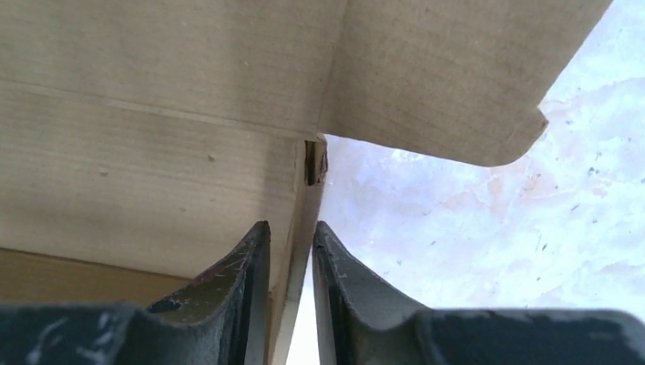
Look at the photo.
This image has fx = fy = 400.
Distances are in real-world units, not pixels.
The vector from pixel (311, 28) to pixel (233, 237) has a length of 4.2 inches.
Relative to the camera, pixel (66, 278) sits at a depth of 7.0 inches.
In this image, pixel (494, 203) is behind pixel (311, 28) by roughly 2.8 inches.
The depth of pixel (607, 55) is 6.1 inches.
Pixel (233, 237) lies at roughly 7.2 inches from the camera.
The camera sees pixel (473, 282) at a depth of 7.9 inches.
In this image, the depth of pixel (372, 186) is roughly 6.9 inches.
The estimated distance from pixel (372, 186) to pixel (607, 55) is 4.1 inches.
